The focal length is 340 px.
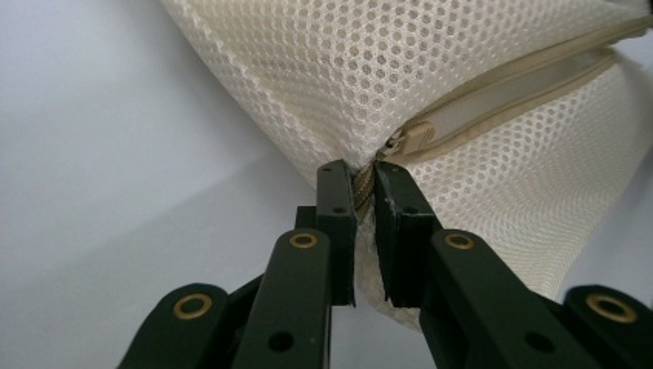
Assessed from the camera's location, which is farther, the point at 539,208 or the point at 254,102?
the point at 539,208

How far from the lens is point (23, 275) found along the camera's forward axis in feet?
0.33

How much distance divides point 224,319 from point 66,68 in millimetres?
130

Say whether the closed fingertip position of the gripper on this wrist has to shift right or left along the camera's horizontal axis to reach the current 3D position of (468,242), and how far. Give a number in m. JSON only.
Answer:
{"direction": "right", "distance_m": 0.020}

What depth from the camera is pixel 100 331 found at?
10.2 centimetres

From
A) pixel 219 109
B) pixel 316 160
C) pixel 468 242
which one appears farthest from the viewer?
pixel 219 109

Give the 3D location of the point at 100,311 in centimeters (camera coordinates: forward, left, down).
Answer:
(10.4, 7.1, 4.0)

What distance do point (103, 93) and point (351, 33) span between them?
9.9cm

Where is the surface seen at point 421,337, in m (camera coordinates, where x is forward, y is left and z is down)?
(0.134, -0.038, 0.062)

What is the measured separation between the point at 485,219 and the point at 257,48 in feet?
0.36

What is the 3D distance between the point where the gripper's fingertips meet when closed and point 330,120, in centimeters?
2.5

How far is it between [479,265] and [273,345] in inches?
1.57

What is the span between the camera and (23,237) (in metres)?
0.10

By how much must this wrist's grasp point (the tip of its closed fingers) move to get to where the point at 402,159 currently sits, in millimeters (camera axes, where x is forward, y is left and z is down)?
(7, -17, -11)

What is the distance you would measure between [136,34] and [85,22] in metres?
0.02

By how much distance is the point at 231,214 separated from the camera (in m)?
0.13

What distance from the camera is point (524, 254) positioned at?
0.16 m

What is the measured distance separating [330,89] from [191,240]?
0.07 m

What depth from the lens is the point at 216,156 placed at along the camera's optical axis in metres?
0.13

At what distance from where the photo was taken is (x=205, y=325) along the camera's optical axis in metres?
0.05

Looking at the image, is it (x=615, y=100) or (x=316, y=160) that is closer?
(x=316, y=160)

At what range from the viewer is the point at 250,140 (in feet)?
0.46

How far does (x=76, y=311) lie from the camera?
10.2 centimetres

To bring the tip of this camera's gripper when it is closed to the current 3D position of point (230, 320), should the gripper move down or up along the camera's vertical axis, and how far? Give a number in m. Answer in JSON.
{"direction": "down", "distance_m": 0.022}

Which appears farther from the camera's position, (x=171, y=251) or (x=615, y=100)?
(x=615, y=100)

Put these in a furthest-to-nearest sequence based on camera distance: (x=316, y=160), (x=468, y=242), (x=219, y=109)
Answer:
(x=219, y=109) → (x=316, y=160) → (x=468, y=242)

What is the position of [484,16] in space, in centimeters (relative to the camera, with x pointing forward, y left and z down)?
(11.1, -5.3, -5.7)
